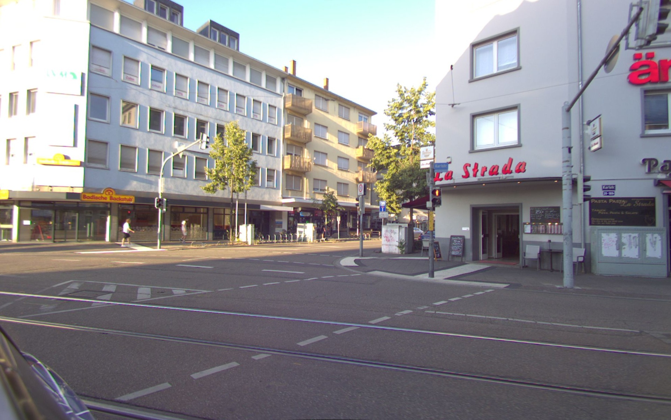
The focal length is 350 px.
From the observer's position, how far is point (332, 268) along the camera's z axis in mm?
13342

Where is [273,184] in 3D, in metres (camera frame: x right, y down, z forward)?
(-5.59, -2.28, 34.35)

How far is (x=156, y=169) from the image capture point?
1030 inches

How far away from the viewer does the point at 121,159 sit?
24.4 m

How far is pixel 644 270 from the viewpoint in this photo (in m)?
11.5

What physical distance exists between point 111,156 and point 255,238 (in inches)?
444

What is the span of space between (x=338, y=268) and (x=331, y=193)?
90.2 ft

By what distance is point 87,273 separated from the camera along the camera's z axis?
1042 cm

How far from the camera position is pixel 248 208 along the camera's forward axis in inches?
1181

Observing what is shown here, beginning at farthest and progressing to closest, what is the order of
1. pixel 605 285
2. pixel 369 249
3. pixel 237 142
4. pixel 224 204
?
pixel 224 204 > pixel 237 142 > pixel 369 249 > pixel 605 285

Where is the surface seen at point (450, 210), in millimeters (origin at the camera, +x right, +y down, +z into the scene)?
(5438, 80, 15799)

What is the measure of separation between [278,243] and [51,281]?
20266mm

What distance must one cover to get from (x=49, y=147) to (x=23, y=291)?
18980mm

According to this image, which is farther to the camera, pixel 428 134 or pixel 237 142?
pixel 237 142

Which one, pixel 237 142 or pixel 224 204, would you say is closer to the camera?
pixel 237 142

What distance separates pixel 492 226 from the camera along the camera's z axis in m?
16.5

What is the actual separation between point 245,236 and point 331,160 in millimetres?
17146

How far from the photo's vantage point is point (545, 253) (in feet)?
43.3

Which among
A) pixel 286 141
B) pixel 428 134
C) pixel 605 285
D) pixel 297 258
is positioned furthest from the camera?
pixel 286 141

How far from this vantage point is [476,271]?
12.7m

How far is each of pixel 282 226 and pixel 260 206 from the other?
326 centimetres

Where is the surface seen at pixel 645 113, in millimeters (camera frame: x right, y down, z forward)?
(10952, -3205, 12128)

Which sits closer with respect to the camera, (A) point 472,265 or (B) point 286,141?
(A) point 472,265
